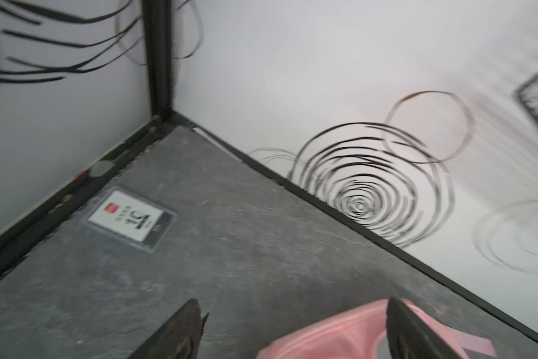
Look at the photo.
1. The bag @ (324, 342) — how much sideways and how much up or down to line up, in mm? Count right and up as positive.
(+36, -191)
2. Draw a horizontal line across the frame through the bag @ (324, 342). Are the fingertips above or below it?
Above
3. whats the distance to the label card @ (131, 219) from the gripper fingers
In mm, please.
296
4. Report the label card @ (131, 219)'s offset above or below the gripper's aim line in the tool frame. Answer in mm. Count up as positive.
-90
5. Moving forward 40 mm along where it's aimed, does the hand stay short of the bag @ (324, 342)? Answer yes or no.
Yes
